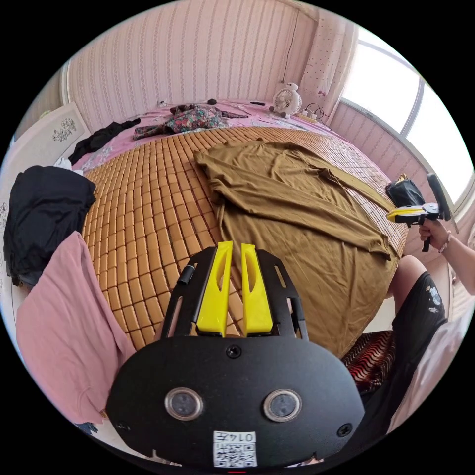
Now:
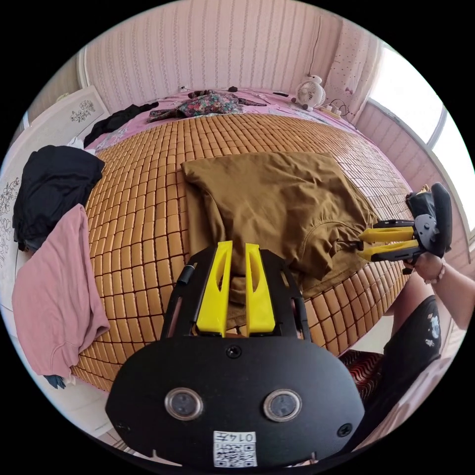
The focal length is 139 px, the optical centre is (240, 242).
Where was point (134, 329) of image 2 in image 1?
hidden
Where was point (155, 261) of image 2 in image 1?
hidden
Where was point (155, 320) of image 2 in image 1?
hidden
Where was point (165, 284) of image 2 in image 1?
hidden
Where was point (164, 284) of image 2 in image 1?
hidden
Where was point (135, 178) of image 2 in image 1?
[136, 200]
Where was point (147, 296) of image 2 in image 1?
hidden
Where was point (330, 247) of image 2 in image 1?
moved
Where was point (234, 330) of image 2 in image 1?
hidden
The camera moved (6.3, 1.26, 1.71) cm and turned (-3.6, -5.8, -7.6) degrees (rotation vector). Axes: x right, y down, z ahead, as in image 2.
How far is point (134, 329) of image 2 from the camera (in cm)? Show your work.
Match in image 1: hidden, so can't triangulate
Depth ≈ 15.9 cm
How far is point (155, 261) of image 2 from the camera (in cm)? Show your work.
Match in image 1: hidden, so can't triangulate
Depth ≈ 20.6 cm
